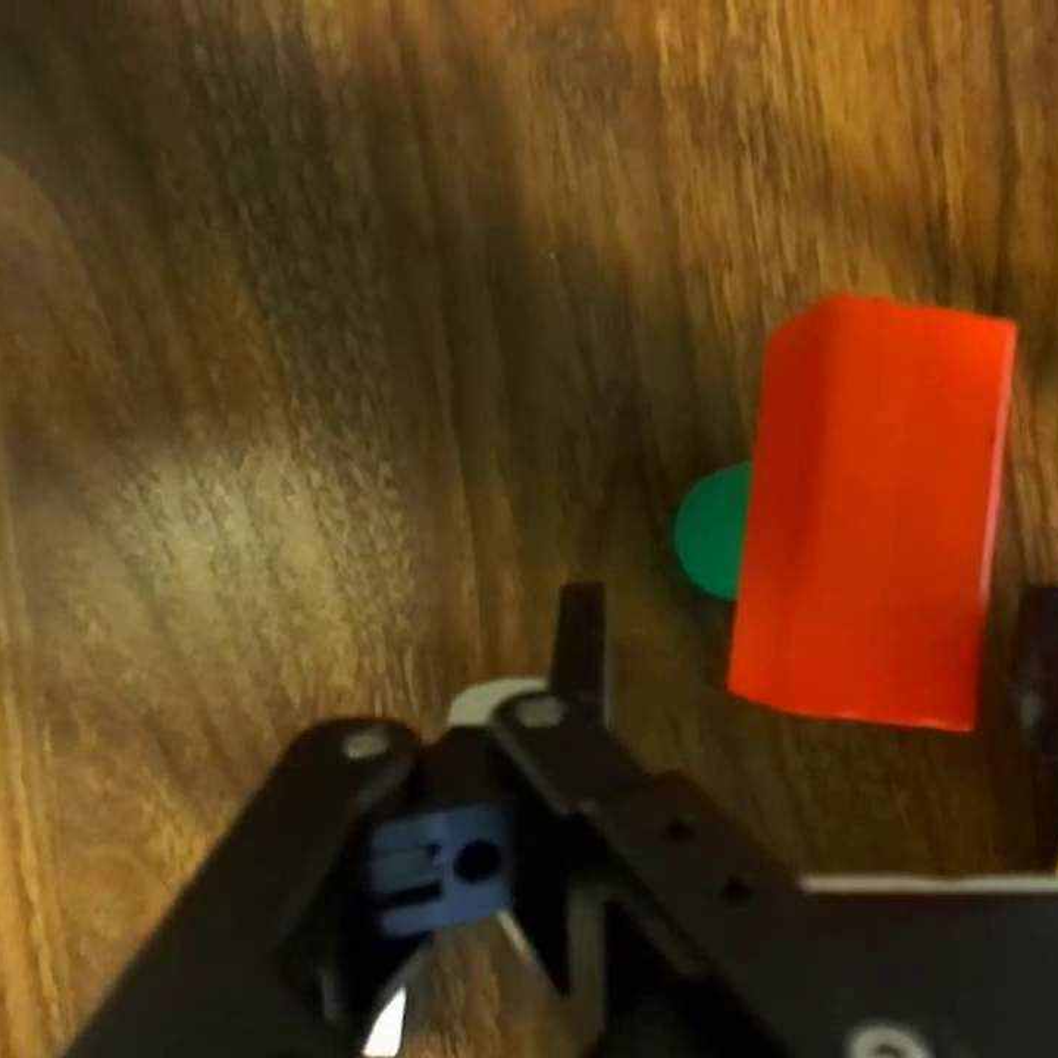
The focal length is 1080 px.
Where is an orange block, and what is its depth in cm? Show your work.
Pixel: (872, 513)
Edge pixels: (838, 719), (887, 300)
Size in pixels = sqrt((887 - 838)**2 + (719 - 300)**2) = 422 px
Physical size ~ 6.0 cm
Distance from the camera = focal length * physical size / size in pixels = 1080 * 6.0 / 422 = 15.4 cm
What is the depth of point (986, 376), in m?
0.153
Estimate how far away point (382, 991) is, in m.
0.113
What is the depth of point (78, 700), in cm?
21.2
